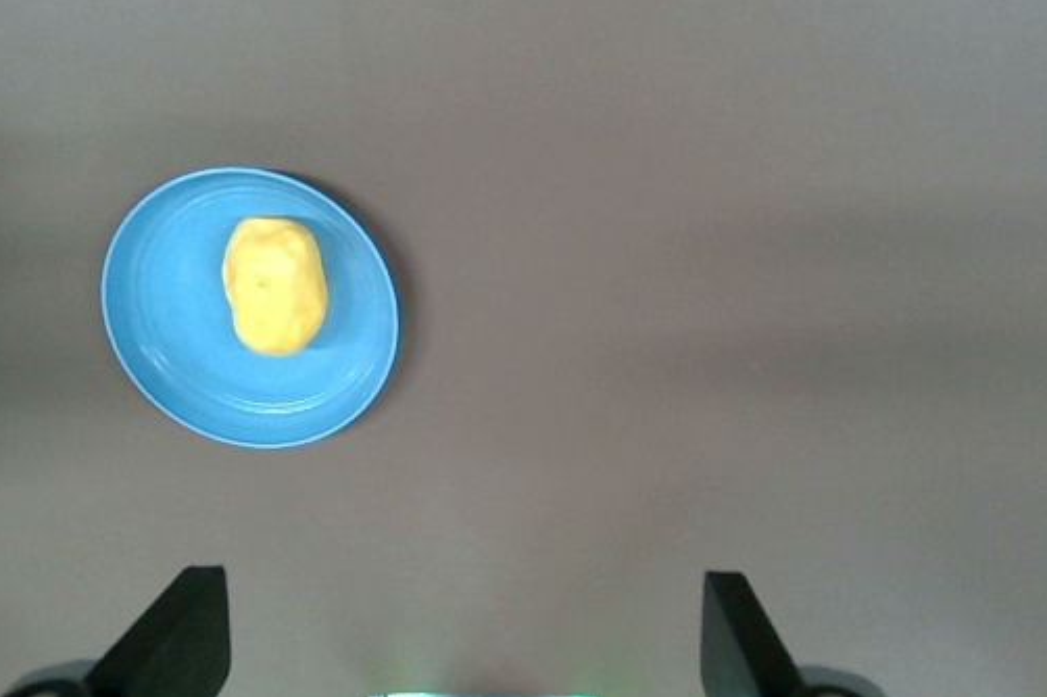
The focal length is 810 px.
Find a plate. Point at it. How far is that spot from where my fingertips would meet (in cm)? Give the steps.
Where the fingertips would meet: at (473, 589), depth: about 16.4 cm
Plate: at (245, 397), depth: about 57.4 cm
Forward = object depth - fingertip depth = 57.4 - 16.4 = 41.0 cm
Right of the fingertips: about -19.0 cm
Down from the fingertips: about 1.3 cm
Total distance = sqrt(forward^2 + right^2 + down^2) = sqrt(41.0^2 + (-19.0)^2 + 1.3^2) = 45.2 cm
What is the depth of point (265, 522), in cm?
61.2
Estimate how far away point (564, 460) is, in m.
0.587
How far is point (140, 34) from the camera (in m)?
0.505
